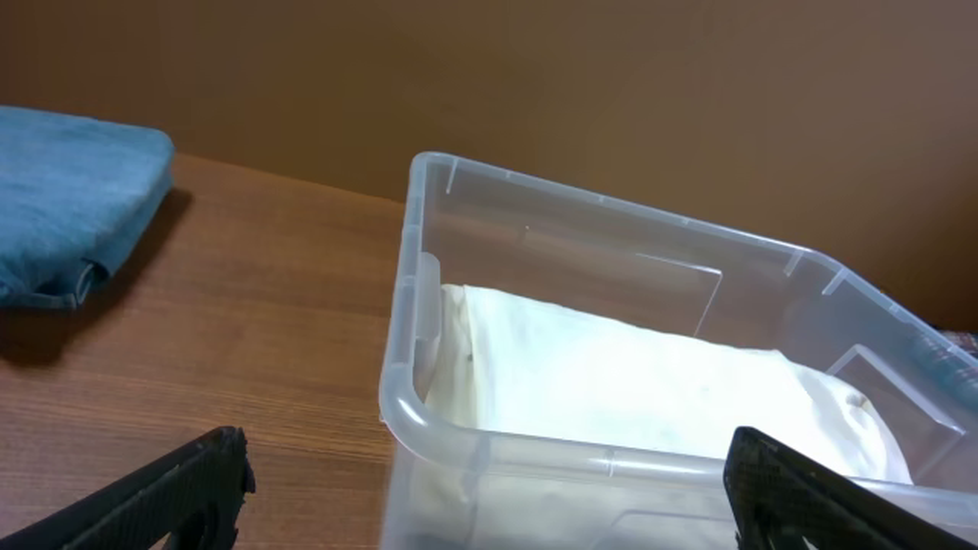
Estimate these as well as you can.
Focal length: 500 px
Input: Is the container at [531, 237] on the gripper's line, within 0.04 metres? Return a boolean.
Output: false
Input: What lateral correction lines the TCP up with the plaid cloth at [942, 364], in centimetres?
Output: right 31.3 centimetres
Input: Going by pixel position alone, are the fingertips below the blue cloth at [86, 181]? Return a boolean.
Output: true
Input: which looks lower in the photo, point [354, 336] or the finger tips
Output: the finger tips
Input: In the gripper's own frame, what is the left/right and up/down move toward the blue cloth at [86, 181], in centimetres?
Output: left 30.4 centimetres and down 2.5 centimetres
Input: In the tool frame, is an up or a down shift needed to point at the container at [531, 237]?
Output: down
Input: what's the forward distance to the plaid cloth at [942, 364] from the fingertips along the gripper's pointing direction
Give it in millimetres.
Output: roughly 210 millimetres
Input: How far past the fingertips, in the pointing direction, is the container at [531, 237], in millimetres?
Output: roughly 308 millimetres
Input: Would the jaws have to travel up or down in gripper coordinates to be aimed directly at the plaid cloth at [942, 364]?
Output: down
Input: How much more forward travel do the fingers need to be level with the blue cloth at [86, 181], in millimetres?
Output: roughly 289 millimetres
